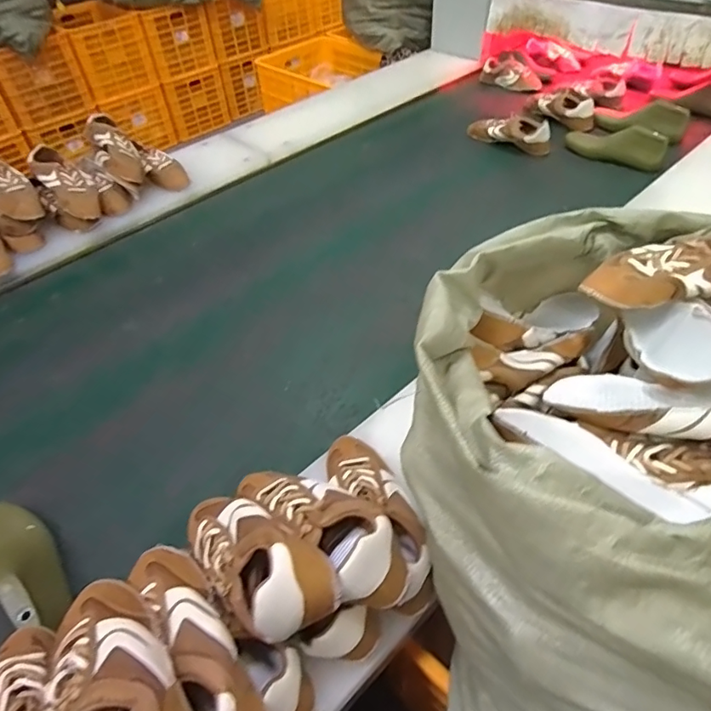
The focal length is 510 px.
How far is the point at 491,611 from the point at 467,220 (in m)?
1.053

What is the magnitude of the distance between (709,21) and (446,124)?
2.382 ft

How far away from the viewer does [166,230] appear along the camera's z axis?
1233 millimetres

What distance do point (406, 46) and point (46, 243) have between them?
1.638m

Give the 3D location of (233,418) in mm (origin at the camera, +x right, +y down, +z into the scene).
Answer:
(-203, 104, 843)

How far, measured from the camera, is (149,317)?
3.445 feet

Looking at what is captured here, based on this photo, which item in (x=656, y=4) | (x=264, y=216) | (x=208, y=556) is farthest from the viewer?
(x=656, y=4)

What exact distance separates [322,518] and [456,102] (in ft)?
5.193

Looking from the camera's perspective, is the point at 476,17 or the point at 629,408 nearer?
the point at 629,408

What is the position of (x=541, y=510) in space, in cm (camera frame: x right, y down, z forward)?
(12.9, 10.7, 35.1)

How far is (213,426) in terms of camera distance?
0.830m

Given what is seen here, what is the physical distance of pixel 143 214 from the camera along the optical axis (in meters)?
1.247

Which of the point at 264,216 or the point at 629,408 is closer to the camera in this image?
the point at 629,408

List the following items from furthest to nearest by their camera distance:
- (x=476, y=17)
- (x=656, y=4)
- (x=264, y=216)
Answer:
(x=476, y=17), (x=656, y=4), (x=264, y=216)

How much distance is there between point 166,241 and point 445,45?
140.9 centimetres

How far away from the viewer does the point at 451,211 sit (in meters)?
1.314

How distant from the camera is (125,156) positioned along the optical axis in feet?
4.056

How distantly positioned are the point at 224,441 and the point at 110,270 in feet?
1.888

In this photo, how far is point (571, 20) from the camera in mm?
1581

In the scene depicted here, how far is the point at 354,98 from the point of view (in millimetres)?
1637

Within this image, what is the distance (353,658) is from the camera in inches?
20.87

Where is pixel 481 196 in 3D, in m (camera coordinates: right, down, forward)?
(0.339, -0.426, 1.359)

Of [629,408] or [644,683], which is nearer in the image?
[644,683]
